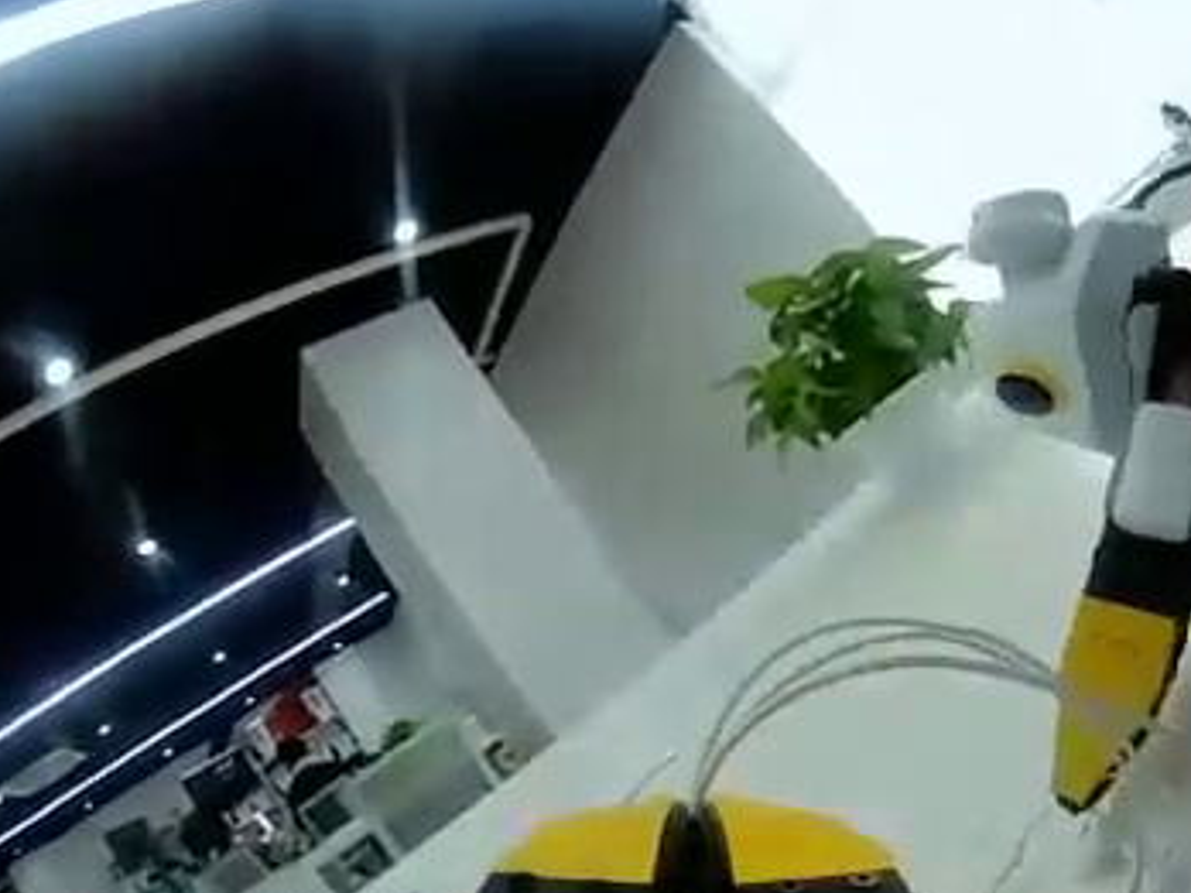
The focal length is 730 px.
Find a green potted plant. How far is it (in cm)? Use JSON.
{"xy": [864, 323], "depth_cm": 89.1}
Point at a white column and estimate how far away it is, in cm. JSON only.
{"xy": [515, 593], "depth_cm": 284.2}
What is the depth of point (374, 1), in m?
1.899
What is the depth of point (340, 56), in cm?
200.9
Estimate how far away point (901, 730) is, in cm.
30.5
